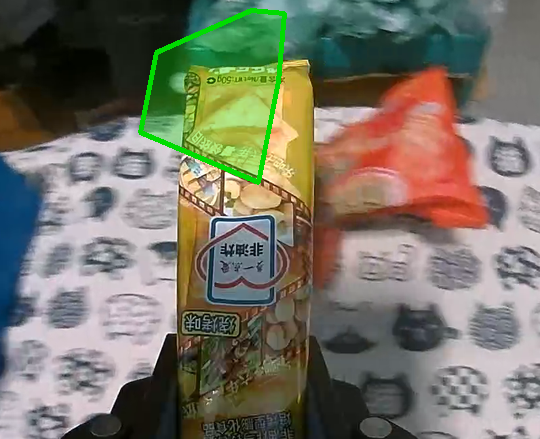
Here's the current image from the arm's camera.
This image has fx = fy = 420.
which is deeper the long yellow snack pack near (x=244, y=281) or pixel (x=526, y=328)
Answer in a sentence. Of the long yellow snack pack near (x=244, y=281) and pixel (x=526, y=328), the one with the larger depth is pixel (x=526, y=328).
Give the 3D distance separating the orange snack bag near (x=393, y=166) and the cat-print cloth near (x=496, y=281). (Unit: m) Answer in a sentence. The distance separating the orange snack bag near (x=393, y=166) and the cat-print cloth near (x=496, y=281) is roughly 0.126 meters.
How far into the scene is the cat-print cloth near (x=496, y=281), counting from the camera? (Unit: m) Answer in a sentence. Measured from the camera, the cat-print cloth near (x=496, y=281) is 0.266 meters away.
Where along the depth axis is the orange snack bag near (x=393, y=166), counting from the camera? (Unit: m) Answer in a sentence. The range from the camera to the orange snack bag near (x=393, y=166) is 0.222 meters.
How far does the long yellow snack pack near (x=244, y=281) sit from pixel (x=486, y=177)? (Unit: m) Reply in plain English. Straight-line distance, pixel (x=486, y=177) to the long yellow snack pack near (x=244, y=281): 0.260 meters.
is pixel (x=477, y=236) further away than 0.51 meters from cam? no
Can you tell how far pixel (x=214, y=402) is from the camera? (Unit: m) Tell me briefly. The z-distance from the camera to pixel (x=214, y=402) is 0.094 meters.
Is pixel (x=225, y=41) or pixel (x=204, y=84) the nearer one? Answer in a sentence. Between pixel (x=204, y=84) and pixel (x=225, y=41), the nearer to the camera turns out to be pixel (x=204, y=84).
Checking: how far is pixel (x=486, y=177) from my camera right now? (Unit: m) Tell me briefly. Along the camera's viewing axis, pixel (x=486, y=177) is 0.292 meters out.
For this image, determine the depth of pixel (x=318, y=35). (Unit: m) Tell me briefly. Pixel (x=318, y=35) has a depth from the camera of 0.372 meters.
